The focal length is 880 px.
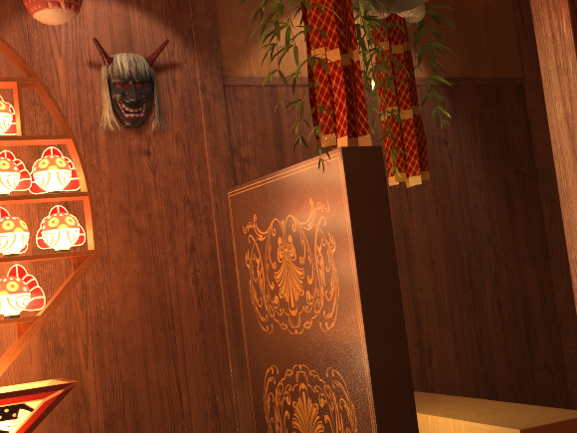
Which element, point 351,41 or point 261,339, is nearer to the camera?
point 351,41

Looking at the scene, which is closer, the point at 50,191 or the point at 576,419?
the point at 576,419

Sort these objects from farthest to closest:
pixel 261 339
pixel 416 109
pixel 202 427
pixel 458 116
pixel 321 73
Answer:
pixel 458 116 > pixel 202 427 > pixel 416 109 > pixel 261 339 > pixel 321 73

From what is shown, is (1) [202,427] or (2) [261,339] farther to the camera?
(1) [202,427]

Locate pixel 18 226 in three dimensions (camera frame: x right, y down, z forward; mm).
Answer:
(-975, 36, 3188)

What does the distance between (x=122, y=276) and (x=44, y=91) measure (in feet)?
3.31

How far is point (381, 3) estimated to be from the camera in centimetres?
288

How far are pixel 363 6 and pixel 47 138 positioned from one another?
1.27 m

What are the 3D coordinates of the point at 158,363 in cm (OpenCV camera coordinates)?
(-59, 66, 399)

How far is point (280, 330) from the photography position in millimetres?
3012

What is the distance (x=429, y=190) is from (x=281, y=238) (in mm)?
1956

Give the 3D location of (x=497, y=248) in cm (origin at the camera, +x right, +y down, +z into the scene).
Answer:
(117, 18, 489)

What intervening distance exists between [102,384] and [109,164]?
982 mm

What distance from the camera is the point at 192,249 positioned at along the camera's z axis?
4125mm

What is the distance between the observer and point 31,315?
12.4 feet

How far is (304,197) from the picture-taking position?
282 cm

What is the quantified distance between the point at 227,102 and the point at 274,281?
1.52 meters

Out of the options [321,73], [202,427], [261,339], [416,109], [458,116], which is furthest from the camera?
[458,116]

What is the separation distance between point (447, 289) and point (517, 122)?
3.63 ft

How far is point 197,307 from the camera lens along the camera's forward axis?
4102 millimetres

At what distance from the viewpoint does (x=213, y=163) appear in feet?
13.8

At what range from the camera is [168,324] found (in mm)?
4031

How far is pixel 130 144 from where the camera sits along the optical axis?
13.3ft
